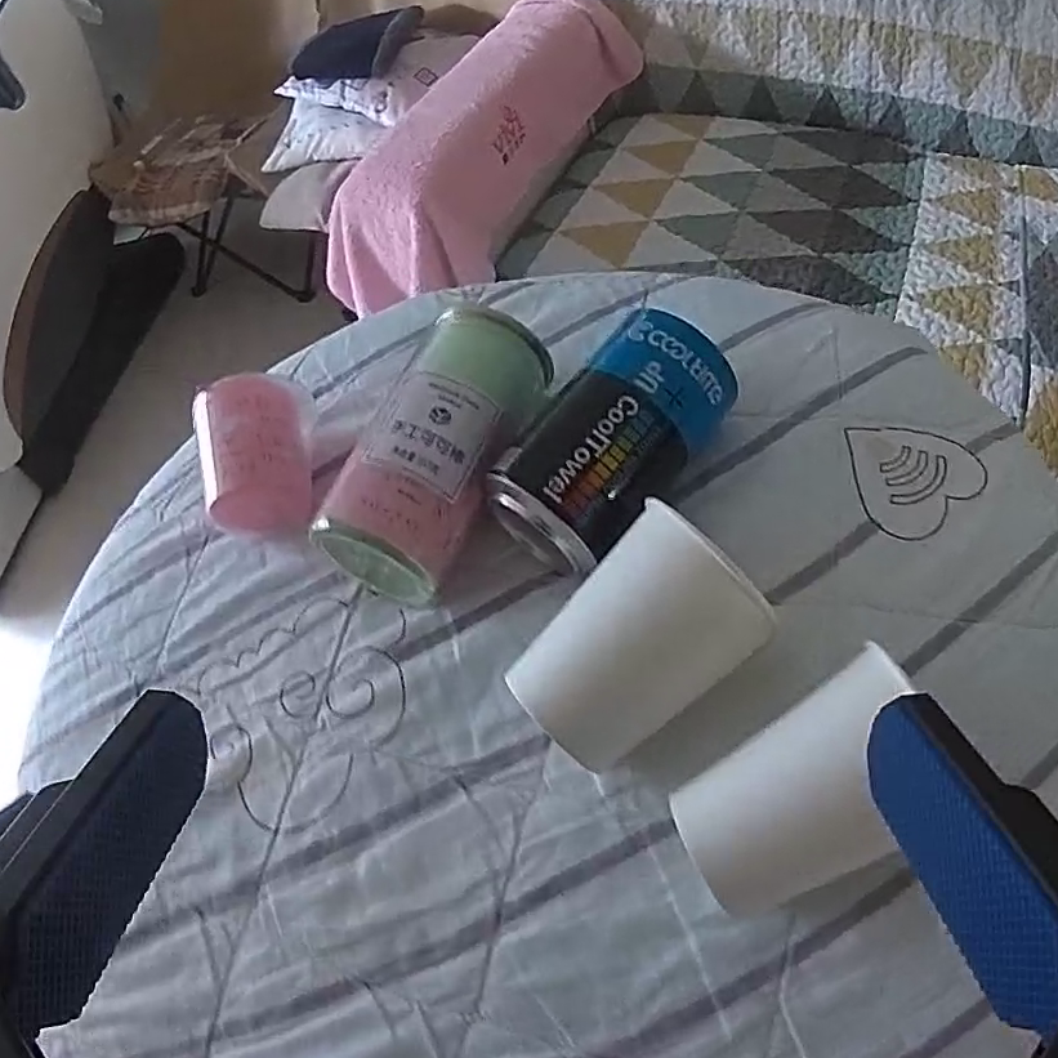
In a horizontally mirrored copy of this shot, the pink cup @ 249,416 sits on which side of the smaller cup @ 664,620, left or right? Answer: Right.
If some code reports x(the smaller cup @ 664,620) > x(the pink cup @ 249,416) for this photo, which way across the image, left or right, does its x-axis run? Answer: Right.
